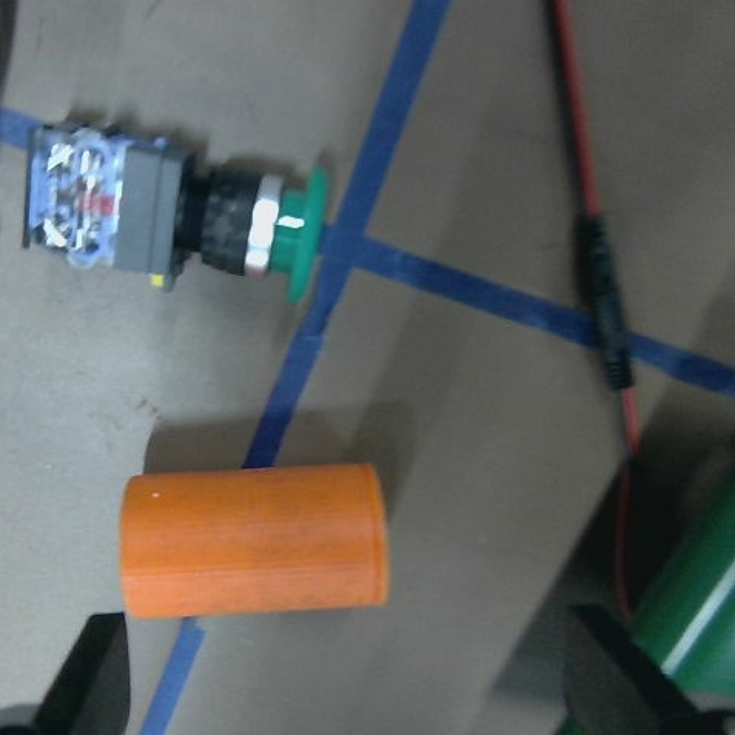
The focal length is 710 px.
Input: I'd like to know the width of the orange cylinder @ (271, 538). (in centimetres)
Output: 4.4 cm.
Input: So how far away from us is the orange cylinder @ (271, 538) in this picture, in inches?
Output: 8.6 in.
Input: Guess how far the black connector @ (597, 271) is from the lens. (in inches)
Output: 8.7 in.
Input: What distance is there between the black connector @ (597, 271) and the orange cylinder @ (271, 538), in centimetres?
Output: 13.0 cm.
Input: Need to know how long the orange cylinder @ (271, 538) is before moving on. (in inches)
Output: 3.2 in.
